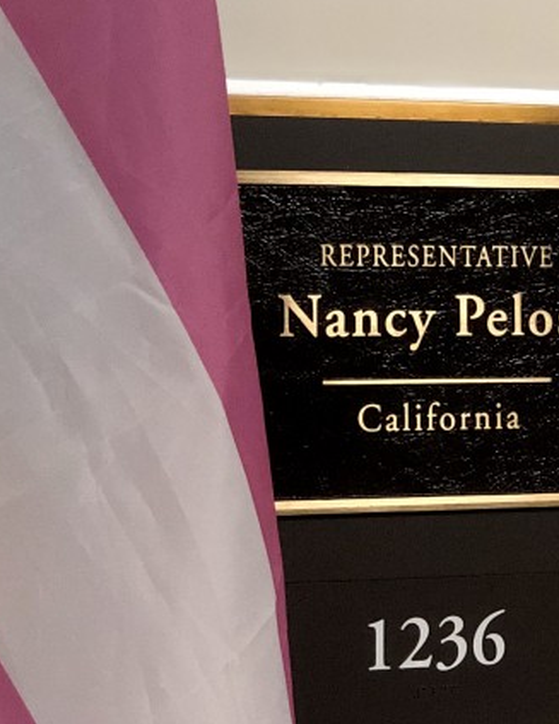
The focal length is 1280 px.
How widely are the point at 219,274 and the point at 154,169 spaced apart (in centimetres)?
5

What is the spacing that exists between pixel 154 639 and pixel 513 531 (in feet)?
0.84

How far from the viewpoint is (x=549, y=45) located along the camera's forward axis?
70 centimetres

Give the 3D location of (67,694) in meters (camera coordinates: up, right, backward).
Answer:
(-0.13, -0.08, -0.50)

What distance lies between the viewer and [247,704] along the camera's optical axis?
1.69 feet

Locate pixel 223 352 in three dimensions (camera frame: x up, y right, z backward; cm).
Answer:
(0, -2, -53)

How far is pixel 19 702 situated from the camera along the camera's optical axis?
0.49 metres

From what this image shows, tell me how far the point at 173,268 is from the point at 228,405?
0.20 feet

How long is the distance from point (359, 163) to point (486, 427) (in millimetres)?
157

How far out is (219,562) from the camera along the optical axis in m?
0.52

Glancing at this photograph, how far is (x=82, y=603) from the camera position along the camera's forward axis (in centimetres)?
50

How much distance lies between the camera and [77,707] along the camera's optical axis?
1.63 feet

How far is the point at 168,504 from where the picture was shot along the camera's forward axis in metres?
0.51

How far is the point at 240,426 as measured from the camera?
1.75ft

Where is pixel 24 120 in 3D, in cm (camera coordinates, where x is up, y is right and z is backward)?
(9, -10, -51)

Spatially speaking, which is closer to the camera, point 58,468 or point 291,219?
point 58,468

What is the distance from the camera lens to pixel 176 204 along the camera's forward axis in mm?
525

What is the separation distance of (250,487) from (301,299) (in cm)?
17

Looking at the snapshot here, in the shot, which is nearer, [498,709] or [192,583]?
[192,583]
